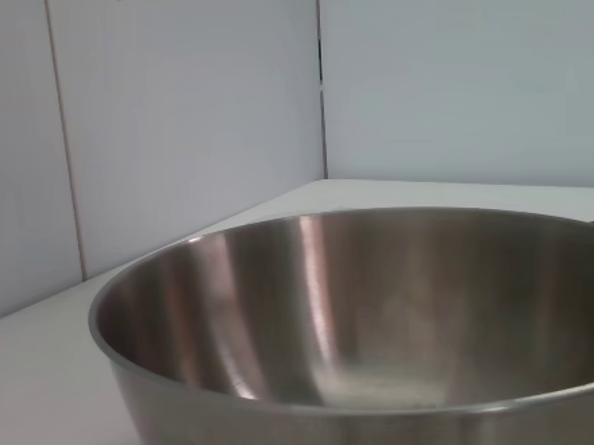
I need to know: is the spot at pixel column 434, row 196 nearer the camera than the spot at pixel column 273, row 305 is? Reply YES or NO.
NO.
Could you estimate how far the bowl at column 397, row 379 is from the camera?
Approx. 409 millimetres.
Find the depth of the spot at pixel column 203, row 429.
Approx. 236 millimetres.
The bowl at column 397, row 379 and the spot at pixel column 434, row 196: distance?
Approx. 437 millimetres.
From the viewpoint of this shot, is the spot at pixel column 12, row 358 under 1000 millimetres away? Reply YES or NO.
YES.
